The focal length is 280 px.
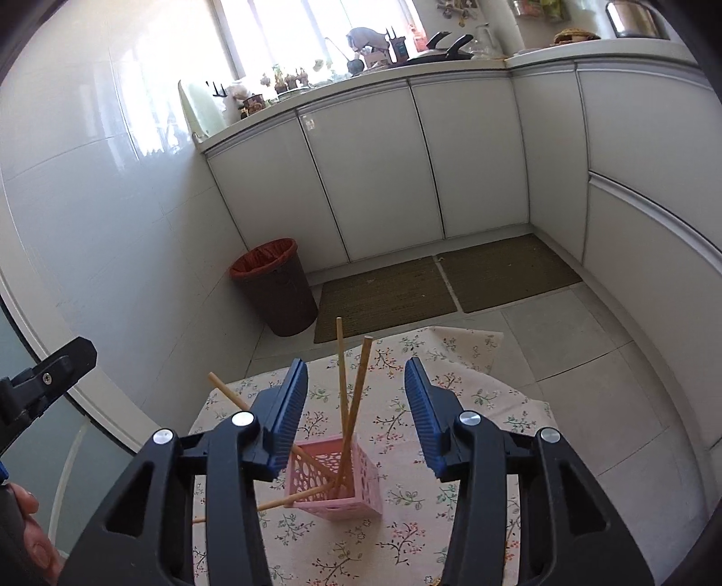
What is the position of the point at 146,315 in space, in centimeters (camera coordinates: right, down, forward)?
(-51.2, 4.2, 53.8)

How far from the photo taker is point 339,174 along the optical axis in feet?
3.029

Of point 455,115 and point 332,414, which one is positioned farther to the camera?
point 455,115

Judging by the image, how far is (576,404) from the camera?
46.3cm

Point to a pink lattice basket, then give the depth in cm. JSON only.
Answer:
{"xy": [336, 478], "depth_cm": 24.4}

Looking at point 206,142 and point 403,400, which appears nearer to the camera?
point 403,400

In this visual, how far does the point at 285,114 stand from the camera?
2.582ft

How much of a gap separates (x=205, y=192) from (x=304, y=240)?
444mm

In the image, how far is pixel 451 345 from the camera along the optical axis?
46.8 centimetres

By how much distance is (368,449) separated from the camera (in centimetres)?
32.7

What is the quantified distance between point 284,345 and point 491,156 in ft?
3.421

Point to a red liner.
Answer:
(265, 258)

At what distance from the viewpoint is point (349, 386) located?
41.2 cm

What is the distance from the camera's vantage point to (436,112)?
30.52 inches

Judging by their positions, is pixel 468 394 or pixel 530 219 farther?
pixel 530 219

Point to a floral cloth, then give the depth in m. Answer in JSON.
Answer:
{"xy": [406, 496], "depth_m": 0.260}

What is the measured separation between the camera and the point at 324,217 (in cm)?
102.4

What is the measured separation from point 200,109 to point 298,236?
2.332 ft

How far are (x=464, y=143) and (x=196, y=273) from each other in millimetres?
1006

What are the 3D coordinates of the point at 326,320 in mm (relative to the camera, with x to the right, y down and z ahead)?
(-111, 83, 1016)
